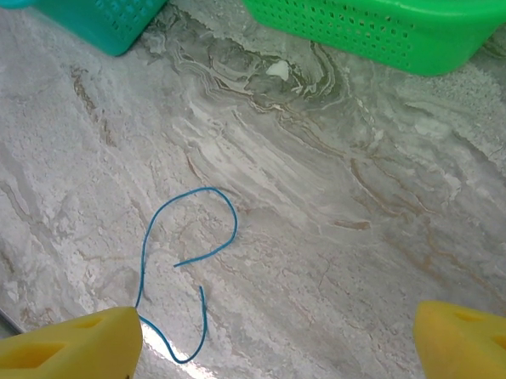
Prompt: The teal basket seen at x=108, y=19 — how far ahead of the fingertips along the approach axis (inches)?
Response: 10.2 in

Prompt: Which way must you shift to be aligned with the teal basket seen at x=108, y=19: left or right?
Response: left

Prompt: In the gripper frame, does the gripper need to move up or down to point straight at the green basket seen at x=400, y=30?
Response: up

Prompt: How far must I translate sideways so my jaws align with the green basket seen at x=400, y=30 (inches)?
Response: right: 3.0 in

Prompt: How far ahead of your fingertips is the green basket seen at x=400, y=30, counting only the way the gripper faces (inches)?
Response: 6.1 in

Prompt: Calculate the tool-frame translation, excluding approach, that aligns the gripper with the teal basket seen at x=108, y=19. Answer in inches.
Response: left: 5.7 in, then up: 3.5 in

